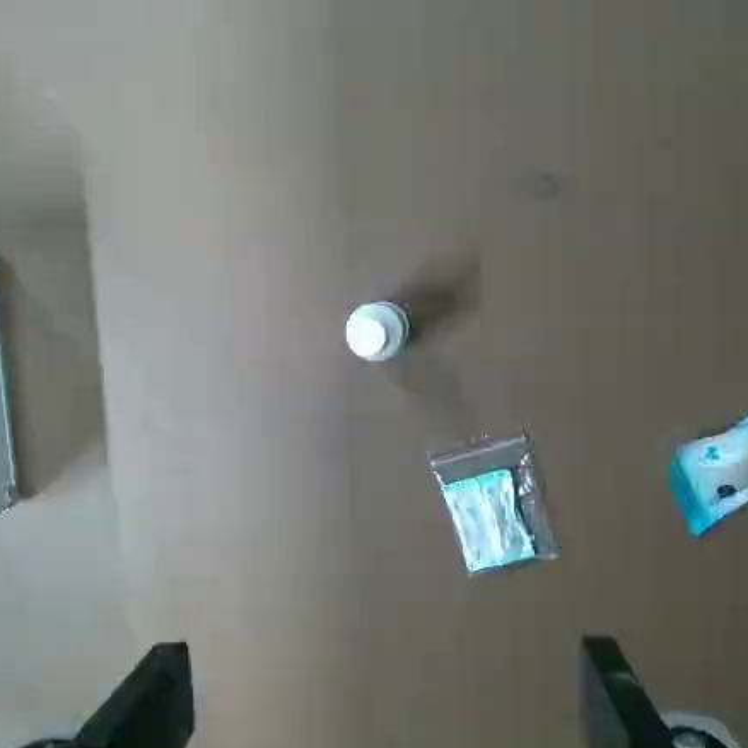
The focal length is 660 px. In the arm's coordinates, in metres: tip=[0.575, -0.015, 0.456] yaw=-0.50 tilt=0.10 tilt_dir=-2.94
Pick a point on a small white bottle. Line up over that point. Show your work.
Small white bottle: at (378, 328)
Going straight down, the gripper lands at: (455, 385)
Offset right in the image: about -0.056 m
Offset up in the image: about 0.056 m
Image right, in the arm's axes = (cos(yaw), sin(yaw)) = (cos(-0.50), sin(-0.50)) = (0.878, -0.479)
Image up, in the arm's axes = (-sin(yaw), cos(yaw)) = (0.479, 0.878)
Move = offset right * image right + offset up * image up = -0.056 * (0.878, -0.479) + 0.056 * (0.479, 0.878) = (-0.022, 0.076) m
Goal = tip + move = (0.575, -0.015) + (-0.022, 0.076) = (0.553, 0.061) m
Distance to move = sqrt((-0.022)^2 + 0.076^2) = 0.079 m
Lined up already (within 0.02 m)? 0.079 >= 0.02, so no
